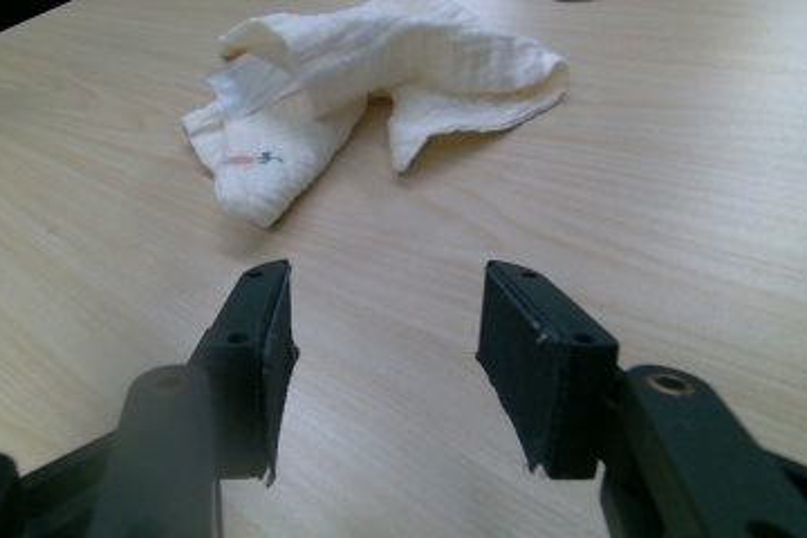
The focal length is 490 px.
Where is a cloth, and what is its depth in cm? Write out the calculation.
Position in the image: (469, 77)
Opposite edges: (195, 148), (490, 28)
Apparent span = √((490 − 195)² + (148 − 28)²) = 318 px
Actual span ≈ 16.6 cm
Depth = focal length × actual span ÷ apparent span = 490 × 16.6 ÷ 318 = 25.6 cm
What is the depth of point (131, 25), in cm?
47.1
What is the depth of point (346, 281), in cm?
19.3
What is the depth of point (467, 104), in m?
0.253
